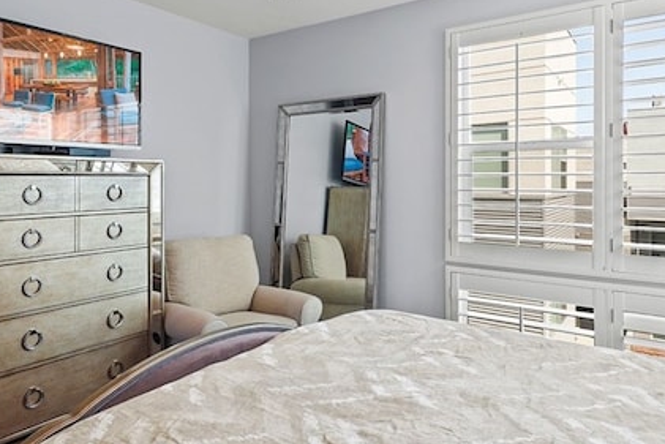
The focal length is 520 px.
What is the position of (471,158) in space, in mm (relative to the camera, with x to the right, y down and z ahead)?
(873, -403, 3300)

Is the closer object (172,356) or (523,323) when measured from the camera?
(172,356)

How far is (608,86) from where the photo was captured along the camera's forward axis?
9.37 feet

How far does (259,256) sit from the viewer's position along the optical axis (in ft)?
14.0

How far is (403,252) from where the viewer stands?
355 cm

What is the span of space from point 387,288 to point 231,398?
7.59ft

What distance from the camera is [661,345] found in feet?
9.16

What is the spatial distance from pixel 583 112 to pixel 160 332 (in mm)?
2768

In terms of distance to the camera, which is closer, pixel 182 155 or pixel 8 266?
pixel 8 266

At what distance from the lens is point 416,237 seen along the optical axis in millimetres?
3500

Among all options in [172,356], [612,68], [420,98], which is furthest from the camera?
[420,98]

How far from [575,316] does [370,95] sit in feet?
6.23

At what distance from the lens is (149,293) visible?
3033mm

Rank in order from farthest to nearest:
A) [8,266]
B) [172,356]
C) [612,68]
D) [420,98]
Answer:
[420,98]
[612,68]
[8,266]
[172,356]

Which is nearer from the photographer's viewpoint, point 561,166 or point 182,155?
point 561,166

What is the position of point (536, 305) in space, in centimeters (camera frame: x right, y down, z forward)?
(120, 49, 314)

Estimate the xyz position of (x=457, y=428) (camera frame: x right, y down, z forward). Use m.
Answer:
(0.29, 0.49, 1.27)

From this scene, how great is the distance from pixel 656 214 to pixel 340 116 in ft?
6.71

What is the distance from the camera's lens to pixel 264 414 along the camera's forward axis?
1.31m

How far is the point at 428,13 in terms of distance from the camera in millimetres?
3384

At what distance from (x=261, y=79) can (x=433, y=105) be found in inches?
61.5

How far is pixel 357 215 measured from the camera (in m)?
3.66

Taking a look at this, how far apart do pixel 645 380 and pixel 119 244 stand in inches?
98.3
